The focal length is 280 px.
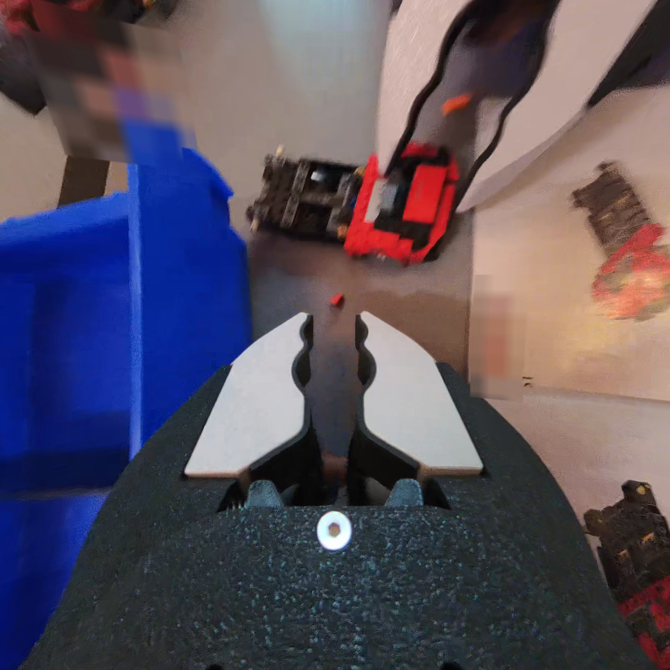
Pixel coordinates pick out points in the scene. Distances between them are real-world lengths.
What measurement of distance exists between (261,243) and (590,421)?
222mm

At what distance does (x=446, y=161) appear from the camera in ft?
0.517

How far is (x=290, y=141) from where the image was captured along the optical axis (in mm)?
210

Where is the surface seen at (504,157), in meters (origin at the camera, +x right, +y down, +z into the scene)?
(0.074, -0.077, 0.123)

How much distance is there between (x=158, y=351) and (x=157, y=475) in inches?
1.70

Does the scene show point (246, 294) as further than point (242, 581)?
Yes

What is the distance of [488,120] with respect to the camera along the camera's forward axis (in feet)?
0.596

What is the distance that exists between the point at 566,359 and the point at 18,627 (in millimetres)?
391

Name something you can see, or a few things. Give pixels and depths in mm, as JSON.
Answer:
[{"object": "blue bin", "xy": [109, 326], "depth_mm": 209}, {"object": "open instruction booklet", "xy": [580, 308], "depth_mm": 156}]

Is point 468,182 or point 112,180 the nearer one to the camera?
point 468,182

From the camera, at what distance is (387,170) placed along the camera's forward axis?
146 millimetres

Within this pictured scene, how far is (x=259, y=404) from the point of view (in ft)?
0.262

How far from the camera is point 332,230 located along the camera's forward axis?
18.2cm

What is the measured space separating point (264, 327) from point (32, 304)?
0.633ft

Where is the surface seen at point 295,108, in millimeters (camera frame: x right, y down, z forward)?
(-30, -172, 213)

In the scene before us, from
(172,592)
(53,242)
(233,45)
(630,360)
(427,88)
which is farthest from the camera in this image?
(233,45)

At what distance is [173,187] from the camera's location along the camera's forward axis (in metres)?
0.114

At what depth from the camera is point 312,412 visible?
17.8 cm
